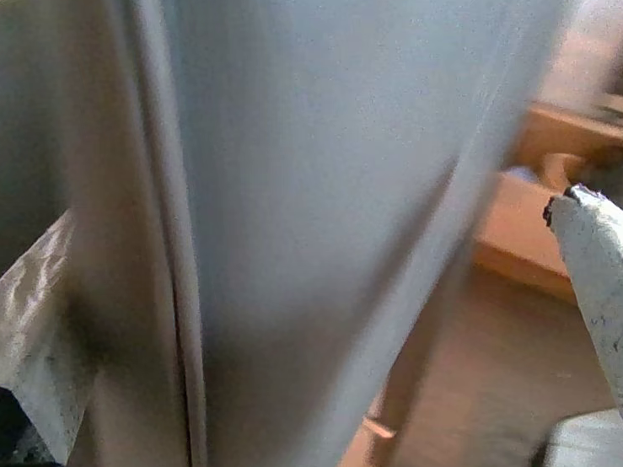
From the camera's point of view, is pixel (529,437) more than 79 in away? Return a boolean.
False
How far do you reckon pixel (525,222) is from pixel (569,442) (inches)? Just the number.
19.0
Which is farther out, pixel (551,286) or pixel (569,442)?
pixel (551,286)
Please report the distance between the lens and pixel (507,319). (Unit: inches) Just the number.
42.6
does pixel (617,179) exceed 16 in in distance from the camera
Return a boolean.
True
In the actual world, pixel (564,375) is how far from pixel (529,437) (inches)? Just the number.
6.5
What's the camera's distance to pixel (525,222) (inches)? Just the number.
38.2
